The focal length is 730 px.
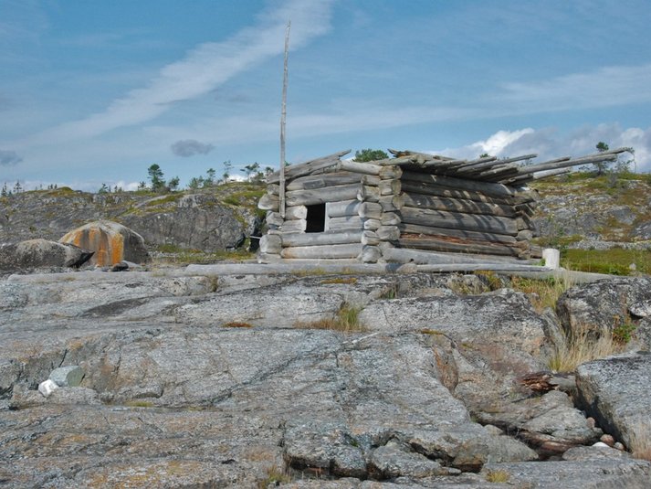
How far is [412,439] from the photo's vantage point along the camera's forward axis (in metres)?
7.47

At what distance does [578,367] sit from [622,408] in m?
0.99

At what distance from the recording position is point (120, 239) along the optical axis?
23721mm

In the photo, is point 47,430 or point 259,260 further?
point 259,260

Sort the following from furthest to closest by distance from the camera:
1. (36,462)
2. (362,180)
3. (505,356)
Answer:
1. (362,180)
2. (505,356)
3. (36,462)

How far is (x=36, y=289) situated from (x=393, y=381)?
26.1ft

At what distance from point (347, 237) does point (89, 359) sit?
31.9ft

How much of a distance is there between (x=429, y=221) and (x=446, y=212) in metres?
0.66

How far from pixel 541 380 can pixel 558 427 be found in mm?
1355

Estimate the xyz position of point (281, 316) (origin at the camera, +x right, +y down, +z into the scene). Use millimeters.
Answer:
(-706, 1161, 11816)

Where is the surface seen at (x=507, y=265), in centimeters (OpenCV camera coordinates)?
(411, 48, 1665)

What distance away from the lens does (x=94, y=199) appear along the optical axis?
140ft

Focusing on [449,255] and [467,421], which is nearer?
[467,421]

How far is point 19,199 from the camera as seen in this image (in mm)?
43595

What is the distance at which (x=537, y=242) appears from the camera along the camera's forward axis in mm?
41583

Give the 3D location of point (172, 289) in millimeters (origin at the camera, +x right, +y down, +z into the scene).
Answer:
(-2948, 860, 14090)

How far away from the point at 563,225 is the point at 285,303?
128 feet

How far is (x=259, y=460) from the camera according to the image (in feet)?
22.2

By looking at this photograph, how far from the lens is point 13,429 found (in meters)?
7.25

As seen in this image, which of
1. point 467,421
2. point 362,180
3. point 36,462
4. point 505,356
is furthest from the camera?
point 362,180

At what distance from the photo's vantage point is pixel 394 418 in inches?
317

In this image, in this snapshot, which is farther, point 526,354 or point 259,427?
point 526,354

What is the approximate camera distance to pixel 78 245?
2307 centimetres
